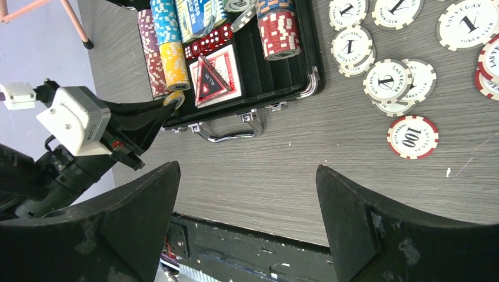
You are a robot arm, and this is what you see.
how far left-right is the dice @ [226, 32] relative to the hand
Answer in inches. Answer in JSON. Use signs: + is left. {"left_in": 1.1}
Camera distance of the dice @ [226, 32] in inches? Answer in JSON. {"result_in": 12.5}
